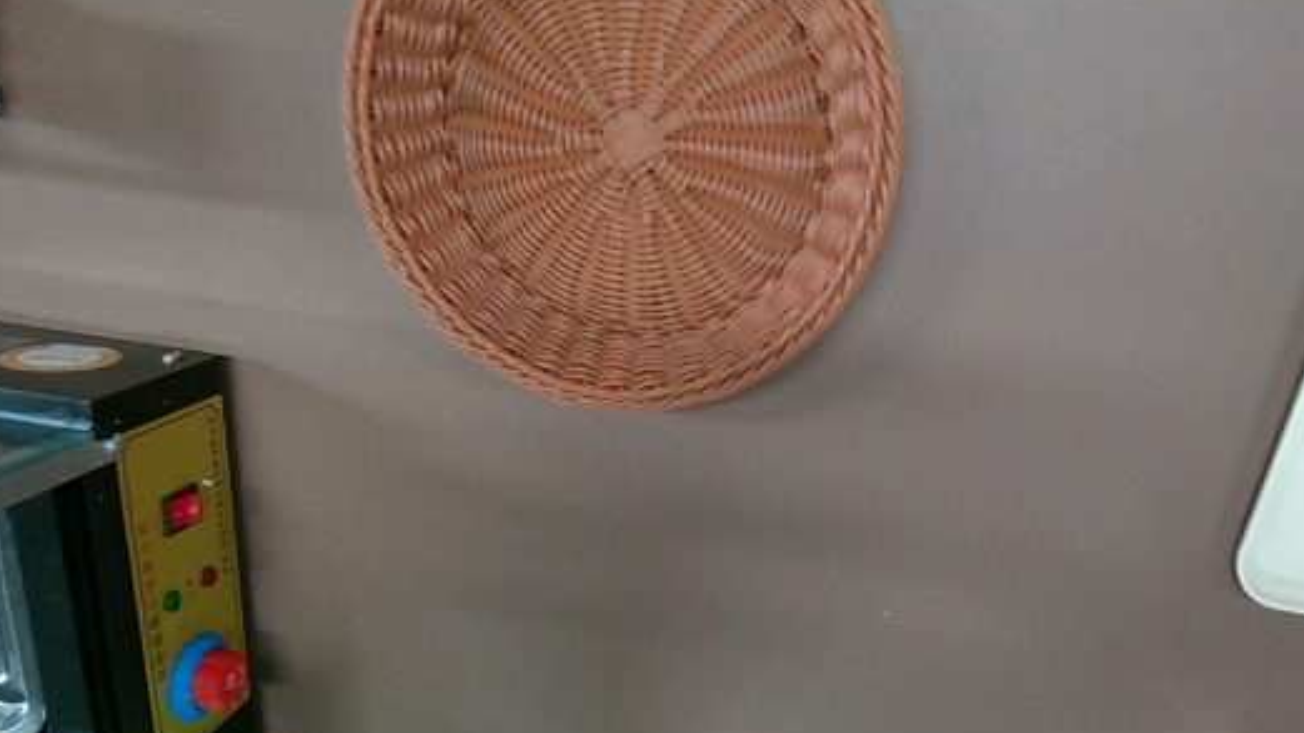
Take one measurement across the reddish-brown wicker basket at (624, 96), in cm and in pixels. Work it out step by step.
Real span ~ 29.2 cm
Edges: (351, 150), (899, 150)
Span in the image = 899 - 351 = 548 px
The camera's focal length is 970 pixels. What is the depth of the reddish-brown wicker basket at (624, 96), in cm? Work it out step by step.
Distance from the camera = focal length * real span / span in the image = 970 * 29.2 / 548 = 51.7 cm
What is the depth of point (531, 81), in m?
0.54
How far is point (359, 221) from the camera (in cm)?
58.7
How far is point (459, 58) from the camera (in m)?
0.54
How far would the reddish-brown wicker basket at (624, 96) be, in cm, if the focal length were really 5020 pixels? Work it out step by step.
Distance from the camera = focal length * real span / span in the image = 5020 * 29.2 / 548 = 267.5 cm
